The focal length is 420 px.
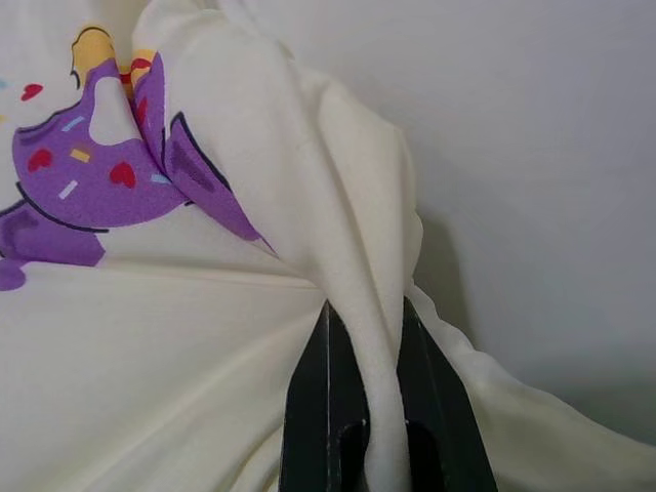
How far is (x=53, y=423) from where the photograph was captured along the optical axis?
106 mm

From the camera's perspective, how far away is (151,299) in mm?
115

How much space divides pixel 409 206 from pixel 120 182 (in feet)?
0.293

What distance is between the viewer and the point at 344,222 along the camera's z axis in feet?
0.288

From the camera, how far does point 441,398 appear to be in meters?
0.070

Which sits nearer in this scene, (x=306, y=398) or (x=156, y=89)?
(x=306, y=398)

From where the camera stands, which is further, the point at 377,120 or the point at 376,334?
the point at 377,120

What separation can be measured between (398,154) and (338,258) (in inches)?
1.32

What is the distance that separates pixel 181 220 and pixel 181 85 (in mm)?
42

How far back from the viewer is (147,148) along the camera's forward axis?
0.431ft

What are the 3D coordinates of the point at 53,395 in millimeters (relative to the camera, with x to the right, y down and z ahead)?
(-72, 41, 108)

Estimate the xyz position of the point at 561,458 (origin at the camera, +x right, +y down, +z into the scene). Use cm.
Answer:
(5.1, 4.8, 9.0)

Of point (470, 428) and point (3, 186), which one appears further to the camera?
point (3, 186)

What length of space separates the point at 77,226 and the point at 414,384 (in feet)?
0.364

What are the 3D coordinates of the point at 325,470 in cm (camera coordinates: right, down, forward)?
(0.0, 3.4, 6.1)

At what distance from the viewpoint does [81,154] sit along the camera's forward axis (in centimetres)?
13.6

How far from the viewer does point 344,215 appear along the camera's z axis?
0.089 metres

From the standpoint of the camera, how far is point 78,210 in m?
0.128

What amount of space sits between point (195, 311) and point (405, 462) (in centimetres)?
6.9

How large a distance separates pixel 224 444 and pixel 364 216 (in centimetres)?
6.2

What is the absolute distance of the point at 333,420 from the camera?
0.065m
